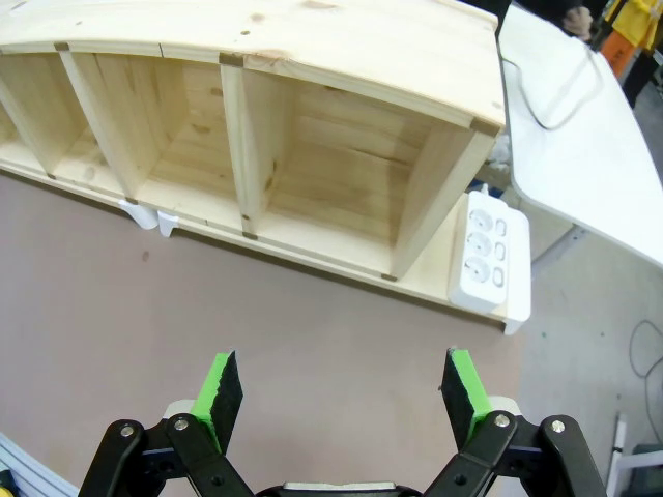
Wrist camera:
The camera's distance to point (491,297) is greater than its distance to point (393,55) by 0.200m.
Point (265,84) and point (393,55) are 0.130m apart.
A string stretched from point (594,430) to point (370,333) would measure 1.601m.
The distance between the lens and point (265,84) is 0.326m.
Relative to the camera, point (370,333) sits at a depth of 0.510m.
